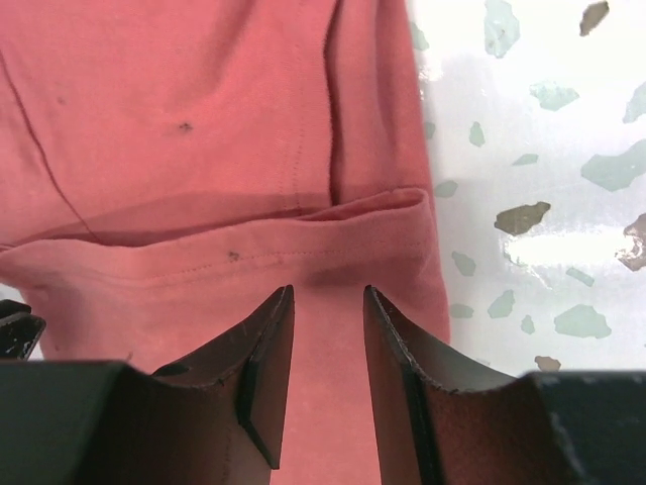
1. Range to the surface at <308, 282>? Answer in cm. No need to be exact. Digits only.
16
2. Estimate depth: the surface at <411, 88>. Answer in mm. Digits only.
140
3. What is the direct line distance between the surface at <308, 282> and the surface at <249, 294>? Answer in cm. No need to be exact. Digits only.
3
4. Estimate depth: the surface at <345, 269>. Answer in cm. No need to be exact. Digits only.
15
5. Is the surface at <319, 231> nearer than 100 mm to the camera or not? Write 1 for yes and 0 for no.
0
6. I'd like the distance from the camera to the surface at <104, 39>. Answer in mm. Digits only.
163
